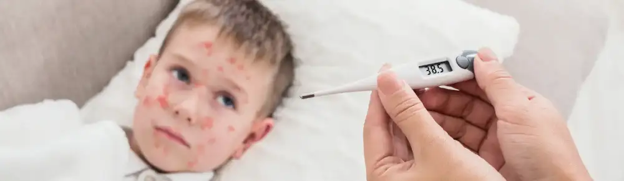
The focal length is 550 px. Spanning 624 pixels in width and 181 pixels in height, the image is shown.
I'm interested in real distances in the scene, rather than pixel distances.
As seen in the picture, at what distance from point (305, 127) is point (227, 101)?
0.13m

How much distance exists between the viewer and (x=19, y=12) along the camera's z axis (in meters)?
0.77

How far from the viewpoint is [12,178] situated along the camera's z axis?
69 cm

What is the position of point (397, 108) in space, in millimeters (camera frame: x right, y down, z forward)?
(87, 19, 562)

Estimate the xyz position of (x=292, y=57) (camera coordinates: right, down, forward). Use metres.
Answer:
(-0.03, -0.05, 0.88)

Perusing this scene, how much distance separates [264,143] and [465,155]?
0.39 meters

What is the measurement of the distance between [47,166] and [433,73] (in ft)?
1.65

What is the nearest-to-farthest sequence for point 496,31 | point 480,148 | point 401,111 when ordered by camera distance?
point 401,111, point 480,148, point 496,31

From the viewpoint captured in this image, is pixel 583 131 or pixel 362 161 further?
pixel 583 131

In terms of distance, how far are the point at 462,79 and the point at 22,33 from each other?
23.8 inches

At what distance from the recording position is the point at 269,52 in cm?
82

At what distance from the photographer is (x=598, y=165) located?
959 mm

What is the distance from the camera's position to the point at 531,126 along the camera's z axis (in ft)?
1.93

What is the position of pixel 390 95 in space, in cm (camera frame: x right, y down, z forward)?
(8, 1, 56)

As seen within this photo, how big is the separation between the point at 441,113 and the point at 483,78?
13 cm

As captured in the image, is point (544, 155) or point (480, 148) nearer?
point (544, 155)

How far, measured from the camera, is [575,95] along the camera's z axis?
878mm

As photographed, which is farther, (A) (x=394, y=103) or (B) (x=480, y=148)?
(B) (x=480, y=148)

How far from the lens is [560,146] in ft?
1.93

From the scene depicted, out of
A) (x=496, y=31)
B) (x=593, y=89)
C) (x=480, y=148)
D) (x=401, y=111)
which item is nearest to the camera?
(x=401, y=111)

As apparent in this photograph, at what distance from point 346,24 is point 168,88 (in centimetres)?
30

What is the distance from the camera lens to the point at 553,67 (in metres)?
0.87

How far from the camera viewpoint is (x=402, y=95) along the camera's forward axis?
1.82 feet
